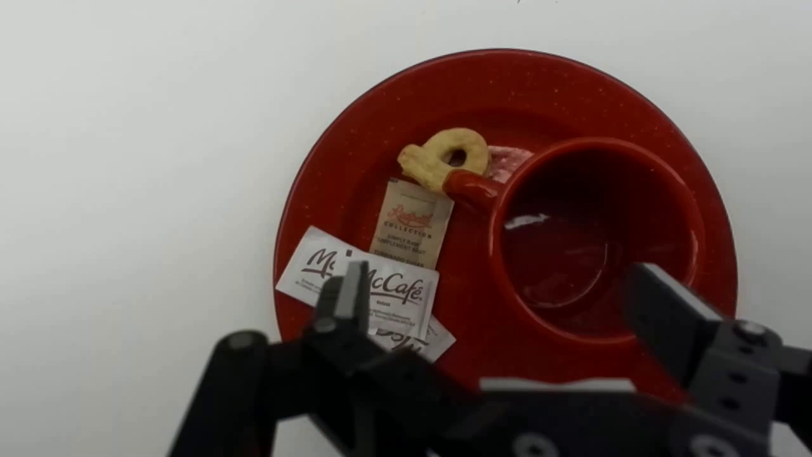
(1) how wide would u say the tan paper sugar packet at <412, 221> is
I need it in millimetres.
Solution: 42 millimetres
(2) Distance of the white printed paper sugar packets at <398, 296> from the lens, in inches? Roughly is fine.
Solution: 11 inches
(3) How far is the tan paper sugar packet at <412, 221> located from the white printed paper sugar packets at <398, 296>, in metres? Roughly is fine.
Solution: 0.05 metres
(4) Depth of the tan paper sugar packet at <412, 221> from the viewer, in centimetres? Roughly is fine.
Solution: 28 centimetres
